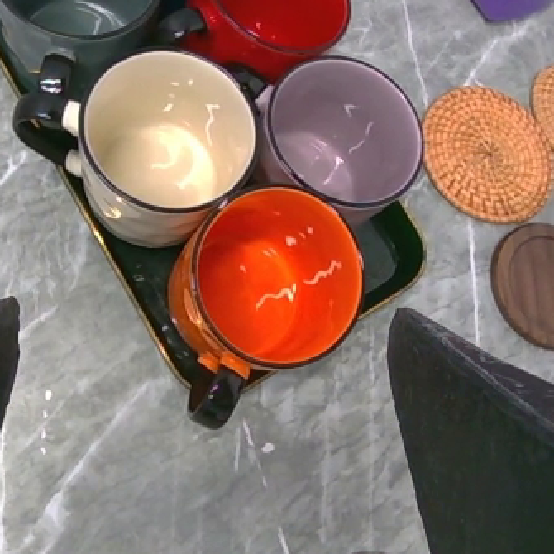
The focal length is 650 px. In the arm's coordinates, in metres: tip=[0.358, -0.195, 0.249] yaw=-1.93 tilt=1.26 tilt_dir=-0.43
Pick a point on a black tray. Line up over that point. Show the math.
Black tray: pixel (389, 238)
Where the gripper would land: (119, 418)
Gap right in the picture ≈ 0.165 m
Gap up in the picture ≈ 0.120 m
Picture right, in the arm's axes = (cos(yaw), sin(yaw)) = (cos(-1.93), sin(-1.93)) = (-0.352, -0.936)
Picture up, in the arm's axes = (-sin(yaw), cos(yaw)) = (0.936, -0.352)
Move = gap right × picture right + gap up × picture up = 0.165 × (-0.352, -0.936) + 0.120 × (0.936, -0.352) = (0.054, -0.197) m
New position = tip + move = (0.358, -0.195) + (0.054, -0.197) = (0.412, -0.392) m
Length of the move = √(0.054² + (-0.197)²) = 0.204 m
Lined up before moving (within 0.02 m)? 0.204 ≥ 0.02, so no
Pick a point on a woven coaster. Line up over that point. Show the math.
Woven coaster: pixel (488, 159)
Where the gripper would land: (119, 418)
Gap right in the picture ≈ 0.247 m
Gap up in the picture ≈ 0.189 m
Picture right, in the arm's axes = (cos(yaw), sin(yaw)) = (cos(-1.93), sin(-1.93)) = (-0.352, -0.936)
Picture up, in the arm's axes = (-sin(yaw), cos(yaw)) = (0.936, -0.352)
Move = gap right × picture right + gap up × picture up = 0.247 × (-0.352, -0.936) + 0.189 × (0.936, -0.352) = (0.090, -0.298) m
New position = tip + move = (0.358, -0.195) + (0.090, -0.298) = (0.448, -0.493) m
Length of the move = √(0.090² + (-0.298)²) = 0.311 m
Lined up before moving (within 0.02 m)? 0.311 ≥ 0.02, so no
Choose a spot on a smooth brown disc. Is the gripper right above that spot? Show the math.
Smooth brown disc: pixel (548, 280)
Where the gripper would land: (119, 418)
Gap right in the picture ≈ 0.283 m
Gap up in the picture ≈ 0.102 m
Picture right, in the arm's axes = (cos(yaw), sin(yaw)) = (cos(-1.93), sin(-1.93)) = (-0.352, -0.936)
Picture up, in the arm's axes = (-sin(yaw), cos(yaw)) = (0.936, -0.352)
Move = gap right × picture right + gap up × picture up = 0.283 × (-0.352, -0.936) + 0.102 × (0.936, -0.352) = (-0.004, -0.301) m
New position = tip + move = (0.358, -0.195) + (-0.004, -0.301) = (0.354, -0.496) m
Length of the move = √((-0.004)² + (-0.301)²) = 0.301 m
Lined up (within 0.02 m)? 0.301 ≥ 0.02, so no
